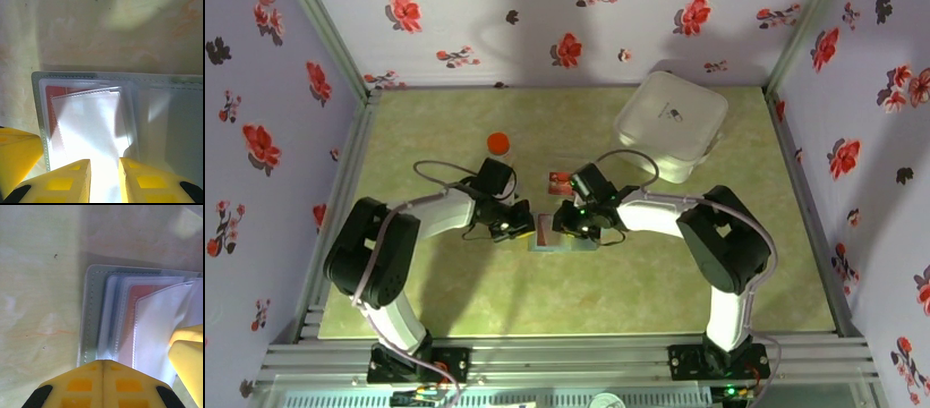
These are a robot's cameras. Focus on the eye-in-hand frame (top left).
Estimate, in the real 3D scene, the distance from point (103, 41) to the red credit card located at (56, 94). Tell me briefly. My estimate is 1.9 inches.
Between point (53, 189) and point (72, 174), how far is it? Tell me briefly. Estimated: 0.4 inches.
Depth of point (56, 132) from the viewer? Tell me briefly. I'd estimate 4.9 inches.
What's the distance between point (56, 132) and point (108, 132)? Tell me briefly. 1.9 inches
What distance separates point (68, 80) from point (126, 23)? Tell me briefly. I'd say 2.0 inches.
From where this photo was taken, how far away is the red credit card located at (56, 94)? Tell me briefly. Roughly 4.6 inches from the viewpoint.
